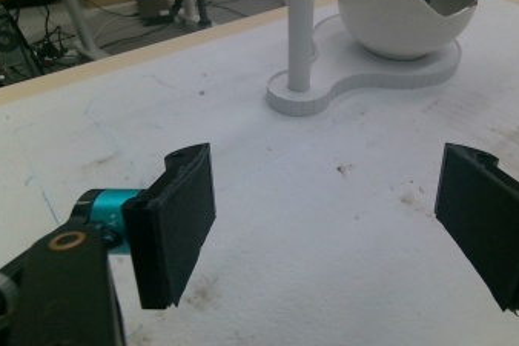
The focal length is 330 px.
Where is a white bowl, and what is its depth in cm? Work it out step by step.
Pixel: (403, 26)
Edges: (341, 18), (470, 18)
Size in the image = 470 - 341 = 129 px
Real size ≈ 11.8 cm
Depth = focal length · real size / size in the image = 330 · 11.8 / 129 = 30.2 cm
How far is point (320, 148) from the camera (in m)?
0.263
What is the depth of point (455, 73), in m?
0.358
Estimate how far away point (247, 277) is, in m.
0.184
